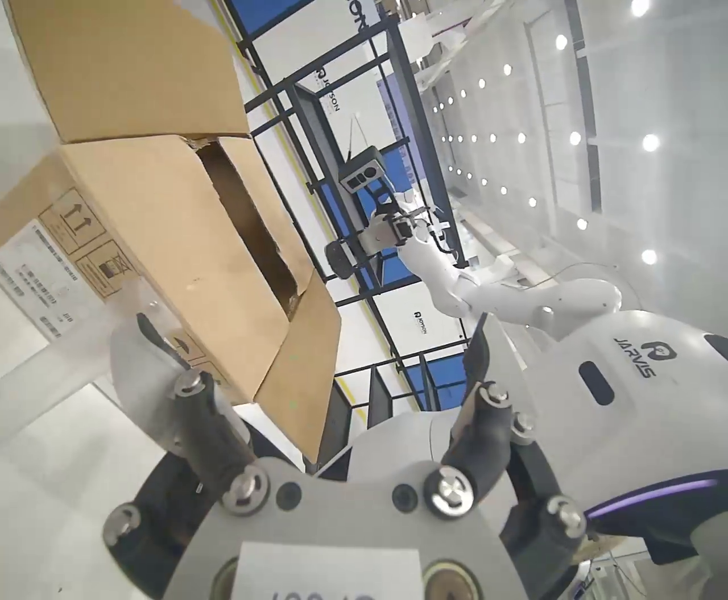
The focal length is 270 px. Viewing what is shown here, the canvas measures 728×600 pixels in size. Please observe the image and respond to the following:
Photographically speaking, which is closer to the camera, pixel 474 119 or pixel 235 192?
pixel 235 192

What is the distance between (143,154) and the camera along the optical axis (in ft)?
0.67

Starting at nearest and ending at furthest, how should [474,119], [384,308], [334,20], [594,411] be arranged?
[594,411], [334,20], [384,308], [474,119]

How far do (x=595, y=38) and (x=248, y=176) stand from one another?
534.1cm

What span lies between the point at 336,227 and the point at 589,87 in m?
3.96

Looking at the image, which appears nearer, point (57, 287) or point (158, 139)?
point (57, 287)

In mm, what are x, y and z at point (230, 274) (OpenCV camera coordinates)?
(-118, -30, 271)

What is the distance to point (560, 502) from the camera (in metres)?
0.06

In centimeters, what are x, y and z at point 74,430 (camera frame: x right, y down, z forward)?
(-25.4, 11.7, 23.4)

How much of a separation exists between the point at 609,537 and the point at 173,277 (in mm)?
586

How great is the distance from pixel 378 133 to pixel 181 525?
3.16 meters

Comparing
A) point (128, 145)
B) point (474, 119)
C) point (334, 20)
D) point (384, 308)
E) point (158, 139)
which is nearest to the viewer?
point (128, 145)

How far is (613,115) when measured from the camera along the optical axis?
3.35 meters

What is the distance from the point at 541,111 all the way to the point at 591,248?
2395mm

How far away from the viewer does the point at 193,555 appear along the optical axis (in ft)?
0.16

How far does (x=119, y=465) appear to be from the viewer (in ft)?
0.85

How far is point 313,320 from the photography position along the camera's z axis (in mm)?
423

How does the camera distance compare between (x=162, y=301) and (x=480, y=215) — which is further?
(x=480, y=215)

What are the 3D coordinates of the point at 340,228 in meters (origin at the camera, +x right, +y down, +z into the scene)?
(-0.088, -0.944, 3.349)

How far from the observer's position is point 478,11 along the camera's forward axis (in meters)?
3.58

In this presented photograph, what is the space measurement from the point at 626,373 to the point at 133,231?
51.8 centimetres

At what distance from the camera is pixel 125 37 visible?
0.19 m

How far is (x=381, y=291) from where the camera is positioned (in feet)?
3.75
